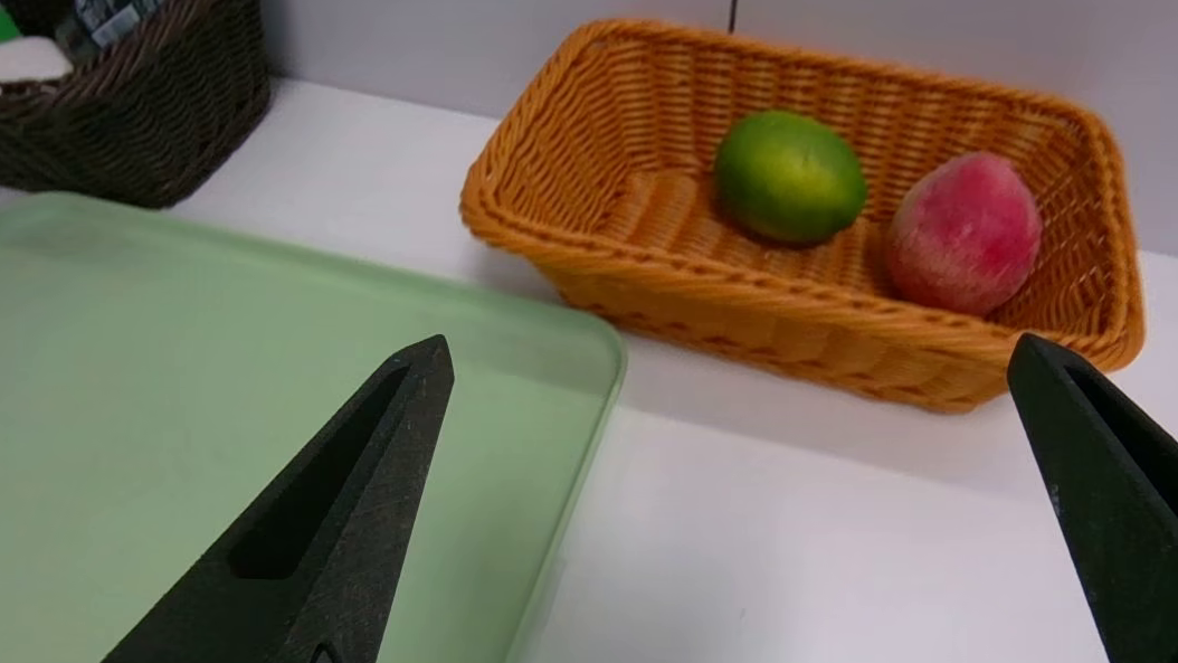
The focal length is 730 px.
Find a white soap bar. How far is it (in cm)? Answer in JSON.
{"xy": [26, 58], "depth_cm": 44.7}
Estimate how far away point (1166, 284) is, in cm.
42.7
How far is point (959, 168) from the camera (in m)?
0.345
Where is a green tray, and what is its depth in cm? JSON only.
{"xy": [164, 341], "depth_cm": 36.9}
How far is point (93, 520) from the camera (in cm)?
31.0
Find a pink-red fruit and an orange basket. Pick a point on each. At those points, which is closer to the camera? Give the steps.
Pink-red fruit: at (965, 235), depth ~ 33.6 cm
Orange basket: at (587, 196), depth ~ 41.5 cm
Compare the depths: 33.6 < 41.5
Answer: pink-red fruit
